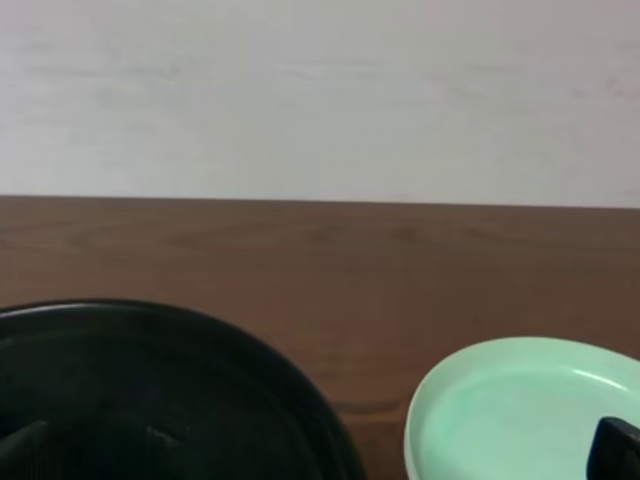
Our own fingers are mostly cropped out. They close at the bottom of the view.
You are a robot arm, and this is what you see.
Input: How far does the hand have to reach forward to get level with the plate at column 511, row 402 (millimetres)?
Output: approximately 192 millimetres
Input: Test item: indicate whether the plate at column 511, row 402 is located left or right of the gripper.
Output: right
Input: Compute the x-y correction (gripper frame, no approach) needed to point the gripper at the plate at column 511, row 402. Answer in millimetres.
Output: 119 millimetres right; 137 millimetres down
